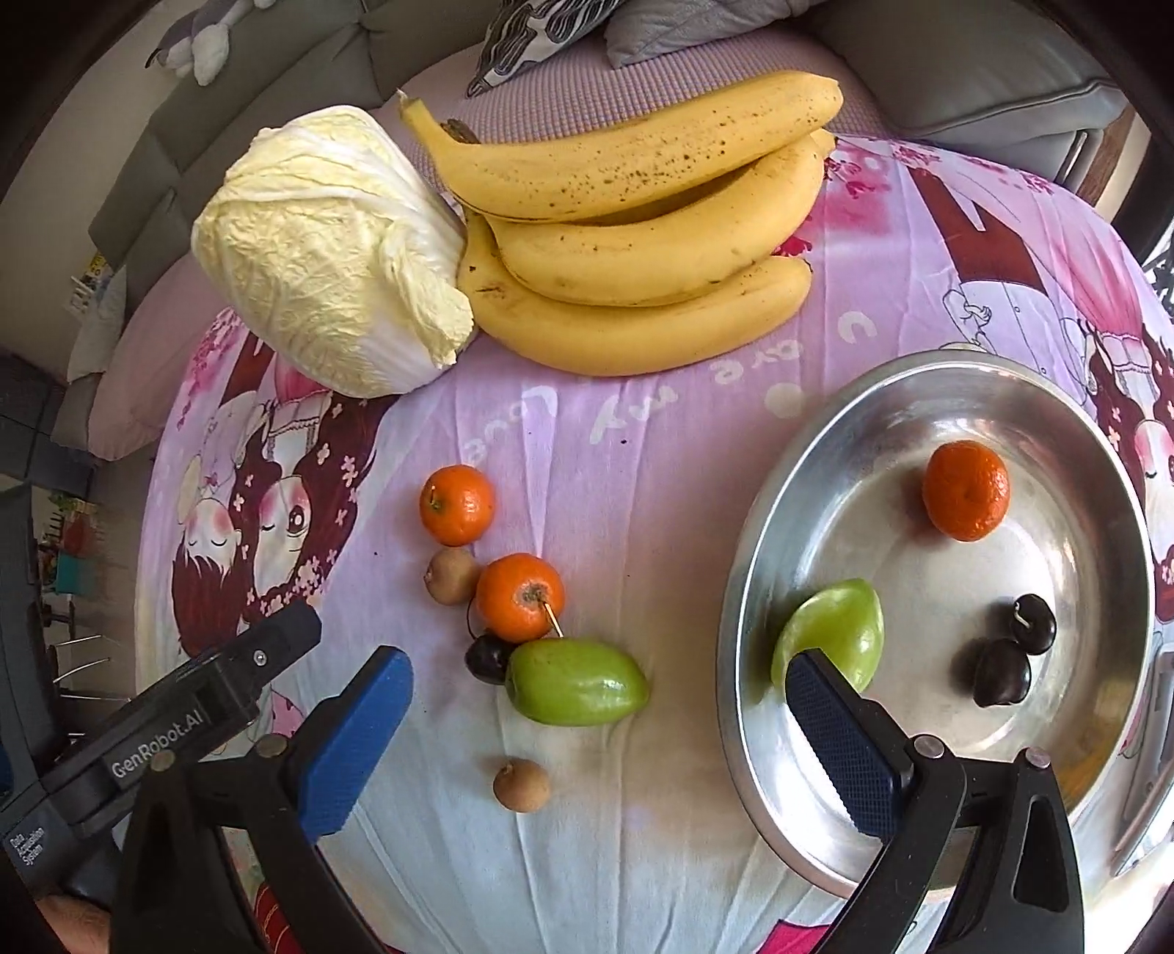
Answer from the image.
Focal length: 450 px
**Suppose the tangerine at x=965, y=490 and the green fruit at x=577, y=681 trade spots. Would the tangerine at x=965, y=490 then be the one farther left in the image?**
yes

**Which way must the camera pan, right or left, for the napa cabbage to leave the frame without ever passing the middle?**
right

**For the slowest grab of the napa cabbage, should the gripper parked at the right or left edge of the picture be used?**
right

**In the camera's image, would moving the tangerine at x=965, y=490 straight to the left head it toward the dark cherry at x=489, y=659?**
yes

